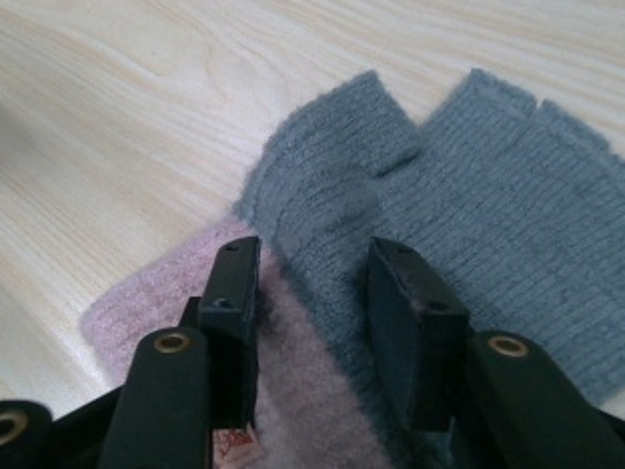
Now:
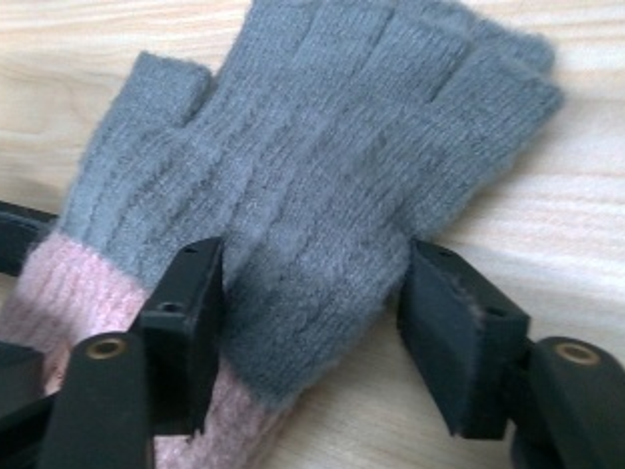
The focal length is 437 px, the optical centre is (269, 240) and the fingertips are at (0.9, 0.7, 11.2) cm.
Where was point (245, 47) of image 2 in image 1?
[433, 130]
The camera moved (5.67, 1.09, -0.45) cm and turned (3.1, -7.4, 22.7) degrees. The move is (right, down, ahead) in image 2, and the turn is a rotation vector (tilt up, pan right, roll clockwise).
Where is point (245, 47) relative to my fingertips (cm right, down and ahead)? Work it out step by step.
Match in image 1: (433, 130)
Lens distortion: small
Corrected for the turn = (433, 130) rotated by (-3.1, 7.4, -22.7) degrees = (442, 82)
Shift in x = 442 - 245 = 197 px
Pixels from centre = 442 - 269 = 173 px
Depth = (focal length × move right - pixels from centre × move ahead) / shift = (437 × 5.67 - 173 × (-0.45)) / 197 = (2477.79 - (-77.85)) / 197 = 2555.64 / 197 = 13.0 cm
Right of the camera = (x - centre x) × depth / focal length = (245 - 269) × 13.0 / 437 = -0.7 cm
Down from the camera = (y - centre y) × depth / focal length = (47 - 240) × 13.0 / 437 = -5.7 cm
From the fingertips = (right, down, depth) - fingertips = (-0.7, -5.7, 13.0) - (0.9, 0.7, 11.2) = (-1.6, -6.4, 1.8) cm
Would closing now pinch that exact spot? no
